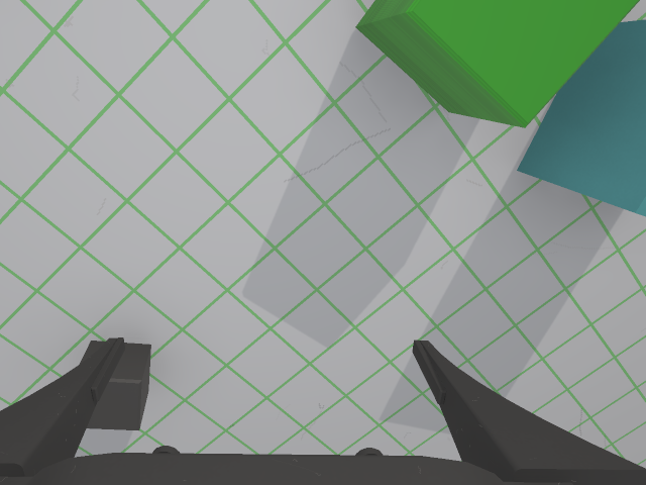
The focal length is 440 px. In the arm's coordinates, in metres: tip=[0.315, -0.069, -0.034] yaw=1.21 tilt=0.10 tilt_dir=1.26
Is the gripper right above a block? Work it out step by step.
Block: pixel (492, 49)
Spot straight below the gripper: (255, 262)
Error right in the image ~ 0.060 m
Error up in the image ~ 0.084 m
Image right, in the arm's axes = (cos(yaw), sin(yaw)) = (cos(1.21), sin(1.21)) = (0.353, 0.936)
Image up, in the arm's axes = (-sin(yaw), cos(yaw)) = (-0.936, 0.353)
Move = error right * image right + error up * image up = 0.060 * (0.353, 0.936) + 0.084 * (-0.936, 0.353) = (-0.057, 0.086) m
New position = tip + move = (0.315, -0.069) + (-0.057, 0.086) = (0.258, 0.017) m
Length of the move = sqrt((-0.057)**2 + 0.086**2) = 0.103 m
Lined up (within 0.02 m)? 0.103 >= 0.02, so no
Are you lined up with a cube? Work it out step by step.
Cube: pixel (123, 389)
Spot straight below the gripper: (255, 262)
Error right in the image ~ -0.055 m
Error up in the image ~ -0.042 m
Image right, in the arm's axes = (cos(yaw), sin(yaw)) = (cos(1.21), sin(1.21)) = (0.353, 0.936)
Image up, in the arm's axes = (-sin(yaw), cos(yaw)) = (-0.936, 0.353)
Move = error right * image right + error up * image up = -0.055 * (0.353, 0.936) + (-0.042) * (-0.936, 0.353) = (0.020, -0.066) m
New position = tip + move = (0.315, -0.069) + (0.020, -0.066) = (0.335, -0.135) m
Length of the move = sqrt(0.020**2 + (-0.066)**2) = 0.069 m
Lined up (within 0.02 m)? 0.069 >= 0.02, so no
